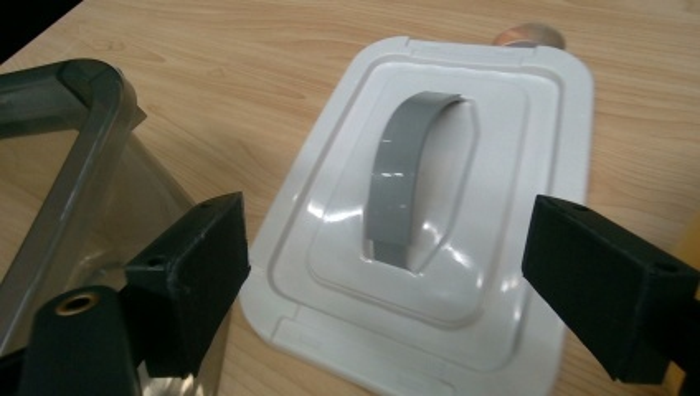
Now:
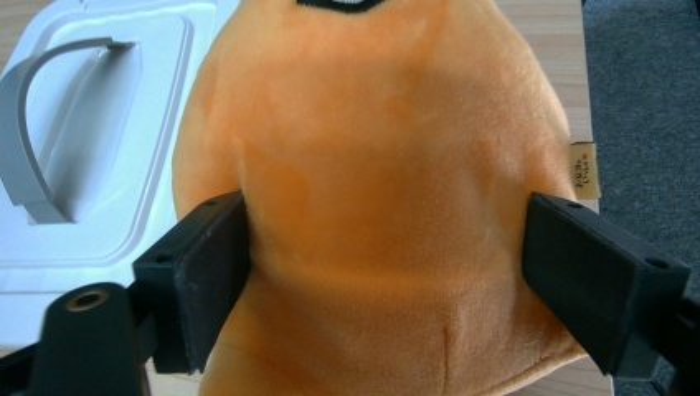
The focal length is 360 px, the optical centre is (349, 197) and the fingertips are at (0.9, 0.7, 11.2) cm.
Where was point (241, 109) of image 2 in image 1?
out of view
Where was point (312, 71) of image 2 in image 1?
out of view
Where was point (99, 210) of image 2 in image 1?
[439, 267]
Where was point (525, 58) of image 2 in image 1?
out of view
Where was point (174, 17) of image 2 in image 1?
[507, 84]
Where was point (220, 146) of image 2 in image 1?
out of view
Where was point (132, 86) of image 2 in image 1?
[466, 144]
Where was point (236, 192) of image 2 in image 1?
out of view
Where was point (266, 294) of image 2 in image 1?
out of view
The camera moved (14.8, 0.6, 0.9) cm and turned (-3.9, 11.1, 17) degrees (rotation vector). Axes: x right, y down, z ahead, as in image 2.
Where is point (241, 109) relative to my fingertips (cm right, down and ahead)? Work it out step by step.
In image 1: out of view, so can't triangulate
Estimated depth ~ 10.2 cm
Right of the camera = (x - centre x) * depth / focal length = (241 - 349) * 10.2 / 360 = -3.1 cm
Down from the camera = (y - centre y) * depth / focal length = (109 - 197) * 10.2 / 360 = -2.5 cm
Offset = (right, down, depth) - fingertips = (-3.1, -2.5, 10.2) - (0.9, 0.7, 11.2) = (-4.0, -3.2, -1.0) cm
Is that point where the fingertips would close? no
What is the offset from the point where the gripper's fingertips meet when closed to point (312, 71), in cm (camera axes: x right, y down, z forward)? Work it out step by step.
In image 1: out of view, so can't triangulate
Estimated depth ~ 9.9 cm
Right of the camera = (x - centre x) * depth / focal length = (312 - 349) * 9.9 / 360 = -1.0 cm
Down from the camera = (y - centre y) * depth / focal length = (71 - 197) * 9.9 / 360 = -3.5 cm
Offset = (right, down, depth) - fingertips = (-1.0, -3.5, 9.9) - (0.9, 0.7, 11.2) = (-1.9, -4.2, -1.3) cm
Is that point where the fingertips would close? no
